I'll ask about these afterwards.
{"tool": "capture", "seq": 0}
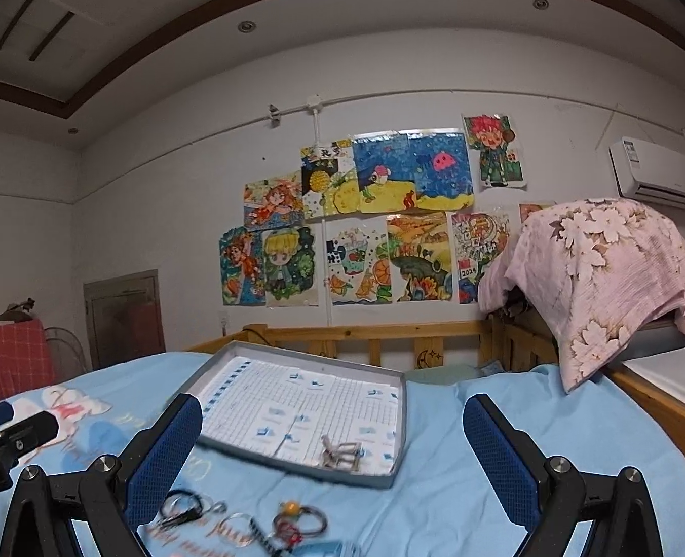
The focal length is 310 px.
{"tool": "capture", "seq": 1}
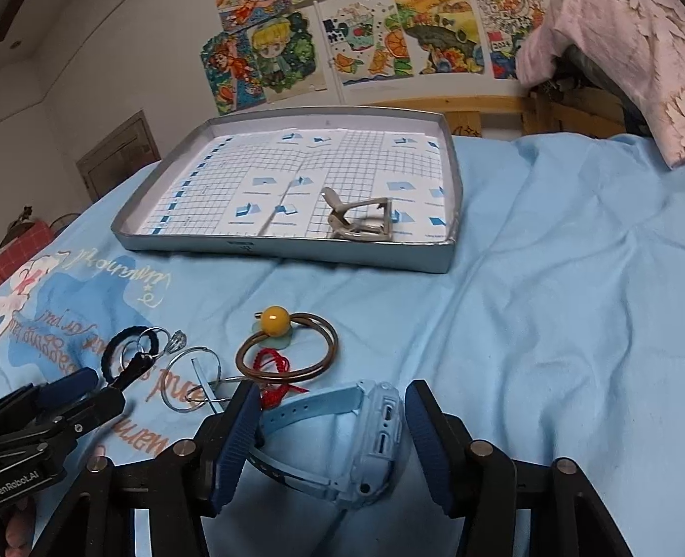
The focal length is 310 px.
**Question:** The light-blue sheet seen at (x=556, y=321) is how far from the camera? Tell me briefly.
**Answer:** 0.13 metres, roughly.

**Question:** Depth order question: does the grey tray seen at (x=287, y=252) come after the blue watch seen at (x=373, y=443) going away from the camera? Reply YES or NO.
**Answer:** YES

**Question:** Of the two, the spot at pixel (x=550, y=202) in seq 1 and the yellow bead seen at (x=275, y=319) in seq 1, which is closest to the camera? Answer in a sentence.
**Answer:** I'd say the yellow bead seen at (x=275, y=319) in seq 1.

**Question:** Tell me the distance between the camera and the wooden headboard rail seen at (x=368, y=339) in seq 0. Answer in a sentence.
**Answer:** I'd estimate 1.27 metres.

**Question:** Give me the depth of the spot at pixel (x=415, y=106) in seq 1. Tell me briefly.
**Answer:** 0.94 metres or so.

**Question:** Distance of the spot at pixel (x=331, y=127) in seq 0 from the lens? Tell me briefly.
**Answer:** 1.37 metres, roughly.

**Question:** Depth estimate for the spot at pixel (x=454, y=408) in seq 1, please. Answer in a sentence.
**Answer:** The depth is 0.12 metres.

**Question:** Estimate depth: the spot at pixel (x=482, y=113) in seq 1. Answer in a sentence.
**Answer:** I'd say 0.89 metres.

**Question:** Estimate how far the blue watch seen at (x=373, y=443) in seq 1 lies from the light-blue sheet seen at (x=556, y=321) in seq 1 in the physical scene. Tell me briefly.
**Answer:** About 0.11 metres.

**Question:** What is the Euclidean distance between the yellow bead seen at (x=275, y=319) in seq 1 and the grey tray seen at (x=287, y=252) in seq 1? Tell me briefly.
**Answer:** ~0.08 metres

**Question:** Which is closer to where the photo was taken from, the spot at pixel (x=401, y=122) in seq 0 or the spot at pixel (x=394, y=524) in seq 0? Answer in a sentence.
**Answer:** The spot at pixel (x=394, y=524) in seq 0 is closest.

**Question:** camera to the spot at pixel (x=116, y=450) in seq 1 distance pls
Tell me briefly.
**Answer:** 0.12 metres.

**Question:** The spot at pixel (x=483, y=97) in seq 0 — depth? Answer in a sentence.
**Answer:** That's 1.20 metres.

